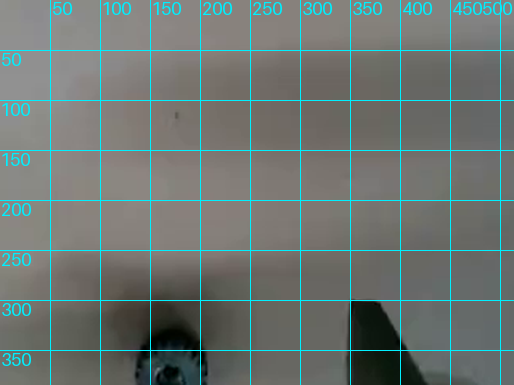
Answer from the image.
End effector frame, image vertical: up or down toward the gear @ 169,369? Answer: Down
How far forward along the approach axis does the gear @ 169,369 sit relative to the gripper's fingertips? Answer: 3 centimeters
